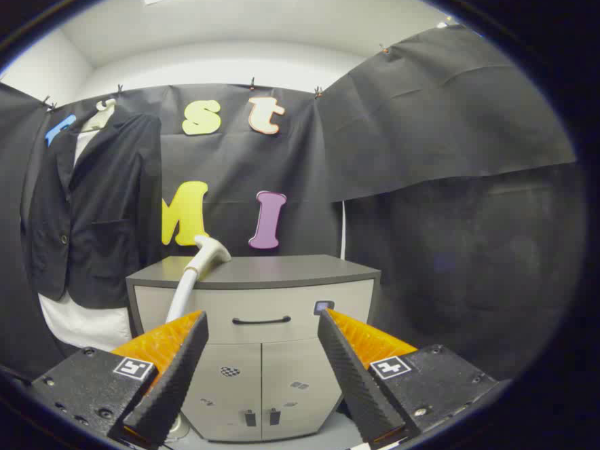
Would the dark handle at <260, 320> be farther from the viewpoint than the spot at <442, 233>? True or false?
false
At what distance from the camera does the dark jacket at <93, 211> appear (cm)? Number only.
33.8
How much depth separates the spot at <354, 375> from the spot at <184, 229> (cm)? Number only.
77.7
